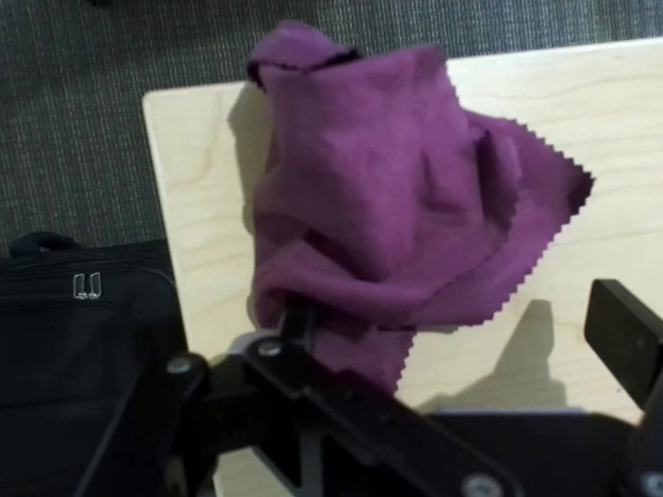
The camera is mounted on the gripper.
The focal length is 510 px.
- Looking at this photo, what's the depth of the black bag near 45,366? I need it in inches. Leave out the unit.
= 26.5
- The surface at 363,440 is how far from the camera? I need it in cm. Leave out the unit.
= 8.1
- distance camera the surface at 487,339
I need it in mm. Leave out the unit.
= 176
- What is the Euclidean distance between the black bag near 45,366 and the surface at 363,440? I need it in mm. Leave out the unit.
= 709
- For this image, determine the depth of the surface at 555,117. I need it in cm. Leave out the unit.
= 17.1
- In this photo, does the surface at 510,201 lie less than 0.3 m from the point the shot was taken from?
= yes
